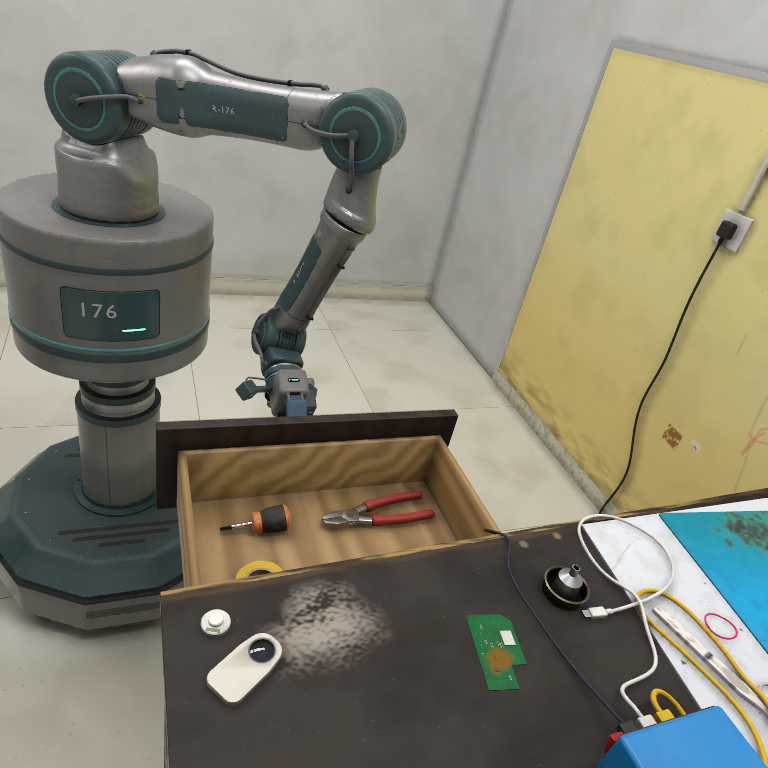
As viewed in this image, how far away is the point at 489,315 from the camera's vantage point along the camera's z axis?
2571mm

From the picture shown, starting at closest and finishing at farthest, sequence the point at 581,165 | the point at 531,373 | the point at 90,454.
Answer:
the point at 90,454 → the point at 581,165 → the point at 531,373

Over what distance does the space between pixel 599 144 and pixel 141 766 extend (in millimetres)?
2024

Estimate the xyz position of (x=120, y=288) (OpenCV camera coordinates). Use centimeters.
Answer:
(-41.5, -15.0, 94.9)

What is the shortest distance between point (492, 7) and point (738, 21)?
1160 mm

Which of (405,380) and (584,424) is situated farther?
(405,380)

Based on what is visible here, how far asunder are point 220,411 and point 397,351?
86.6 centimetres

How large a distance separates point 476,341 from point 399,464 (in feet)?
5.92

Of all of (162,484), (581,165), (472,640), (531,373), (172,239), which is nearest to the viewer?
(472,640)

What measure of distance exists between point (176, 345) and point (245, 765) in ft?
2.53

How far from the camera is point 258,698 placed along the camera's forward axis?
0.48m

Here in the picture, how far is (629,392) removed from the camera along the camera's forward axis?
1834 millimetres

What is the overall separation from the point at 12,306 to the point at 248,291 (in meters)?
1.74

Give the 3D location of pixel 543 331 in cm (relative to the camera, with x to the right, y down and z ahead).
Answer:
(58.5, -19.3, 221.3)

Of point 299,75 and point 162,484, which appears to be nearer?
point 162,484

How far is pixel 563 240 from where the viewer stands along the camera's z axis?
2100 millimetres

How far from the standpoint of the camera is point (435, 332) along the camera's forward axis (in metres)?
2.80

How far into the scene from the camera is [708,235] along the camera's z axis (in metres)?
1.57

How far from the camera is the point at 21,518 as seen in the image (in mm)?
1249

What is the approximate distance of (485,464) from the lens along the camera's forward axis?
2043 mm

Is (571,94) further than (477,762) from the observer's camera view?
Yes

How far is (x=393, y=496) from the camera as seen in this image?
0.92m

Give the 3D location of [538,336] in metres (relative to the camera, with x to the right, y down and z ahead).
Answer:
(0.574, -0.176, 2.241)
